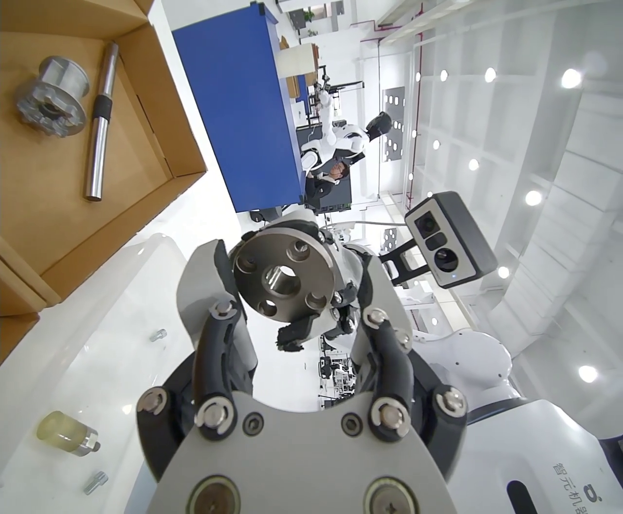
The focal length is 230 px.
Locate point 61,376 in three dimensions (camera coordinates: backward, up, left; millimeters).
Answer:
(-203, -108, 230)

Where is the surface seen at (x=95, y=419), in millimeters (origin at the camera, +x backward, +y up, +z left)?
(-226, -166, 219)

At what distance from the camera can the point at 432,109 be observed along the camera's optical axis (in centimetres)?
600.3

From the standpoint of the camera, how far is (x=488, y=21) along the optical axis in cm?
373.5

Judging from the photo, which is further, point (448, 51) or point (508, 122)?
point (448, 51)

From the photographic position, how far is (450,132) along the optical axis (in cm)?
551.7

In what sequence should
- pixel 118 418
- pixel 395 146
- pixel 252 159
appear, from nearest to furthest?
pixel 118 418 → pixel 252 159 → pixel 395 146

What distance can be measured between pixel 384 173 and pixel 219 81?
24.763 feet

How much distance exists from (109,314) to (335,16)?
8.596 metres

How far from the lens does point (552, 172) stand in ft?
11.661

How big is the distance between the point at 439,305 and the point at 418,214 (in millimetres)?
6751

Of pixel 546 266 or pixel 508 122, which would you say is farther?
pixel 508 122

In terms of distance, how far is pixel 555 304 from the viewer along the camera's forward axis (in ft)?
11.462

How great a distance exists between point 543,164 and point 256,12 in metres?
5.299

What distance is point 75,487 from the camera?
188 mm

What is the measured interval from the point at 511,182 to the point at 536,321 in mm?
2549

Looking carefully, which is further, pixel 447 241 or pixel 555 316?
pixel 555 316

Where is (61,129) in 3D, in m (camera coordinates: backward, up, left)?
(-0.203, 0.128, 0.232)

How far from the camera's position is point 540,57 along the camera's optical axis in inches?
122.30

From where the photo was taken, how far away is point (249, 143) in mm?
838

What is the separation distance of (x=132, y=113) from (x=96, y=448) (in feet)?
1.383

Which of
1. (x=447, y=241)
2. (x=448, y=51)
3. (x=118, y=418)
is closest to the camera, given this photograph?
(x=447, y=241)

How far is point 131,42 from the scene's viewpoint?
0.956 feet
